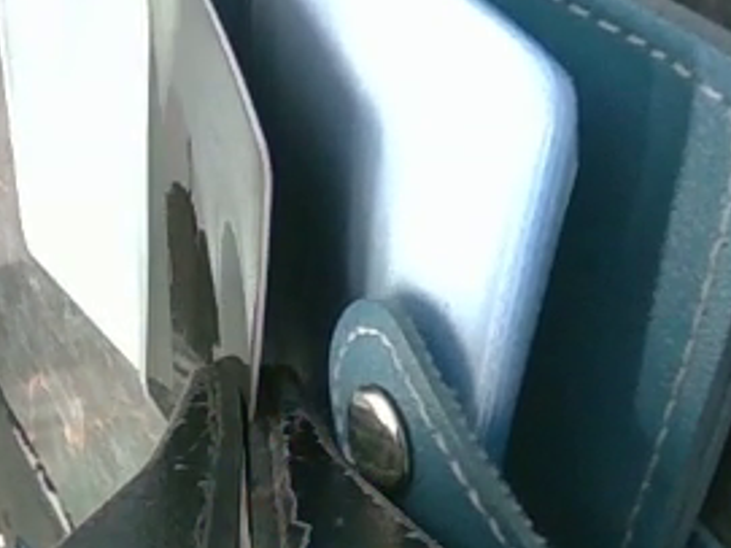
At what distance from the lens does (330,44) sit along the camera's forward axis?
11.5 cm

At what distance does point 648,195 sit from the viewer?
0.285 ft

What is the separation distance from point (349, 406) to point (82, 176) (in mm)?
81

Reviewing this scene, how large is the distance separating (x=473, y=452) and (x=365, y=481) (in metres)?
0.011

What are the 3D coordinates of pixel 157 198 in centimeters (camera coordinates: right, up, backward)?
(-2.8, 1.0, -15.5)

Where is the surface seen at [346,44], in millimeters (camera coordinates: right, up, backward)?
(-2, 22, -112)

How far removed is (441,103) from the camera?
0.324 feet

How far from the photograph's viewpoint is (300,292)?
133 mm

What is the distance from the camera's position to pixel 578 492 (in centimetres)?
10.2

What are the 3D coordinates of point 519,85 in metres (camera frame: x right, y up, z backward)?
(0.011, 0.014, -0.089)

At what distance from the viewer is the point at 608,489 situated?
0.098m

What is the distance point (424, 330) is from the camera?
0.108m

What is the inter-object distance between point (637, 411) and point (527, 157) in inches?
0.86

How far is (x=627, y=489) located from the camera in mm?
96

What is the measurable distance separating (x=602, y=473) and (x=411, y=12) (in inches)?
1.65

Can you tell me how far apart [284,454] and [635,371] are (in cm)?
3.4

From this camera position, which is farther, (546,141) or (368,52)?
(368,52)

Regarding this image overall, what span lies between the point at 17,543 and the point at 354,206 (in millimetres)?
393

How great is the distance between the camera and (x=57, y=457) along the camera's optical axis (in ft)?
1.198

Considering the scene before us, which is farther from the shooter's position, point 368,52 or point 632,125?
point 368,52
